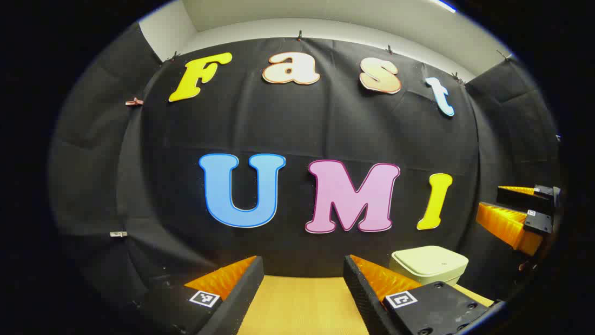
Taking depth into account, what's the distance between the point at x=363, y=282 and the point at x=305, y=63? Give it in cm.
Close to 81.2 centimeters.
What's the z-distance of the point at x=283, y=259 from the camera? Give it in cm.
Estimated at 62.5 centimeters.
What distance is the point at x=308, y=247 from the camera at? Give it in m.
Approximately 0.617 meters.
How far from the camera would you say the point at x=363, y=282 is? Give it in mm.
It's roughly 88 millimeters from the lens.
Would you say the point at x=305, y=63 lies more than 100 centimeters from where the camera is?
nope
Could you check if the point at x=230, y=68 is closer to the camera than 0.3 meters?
nope
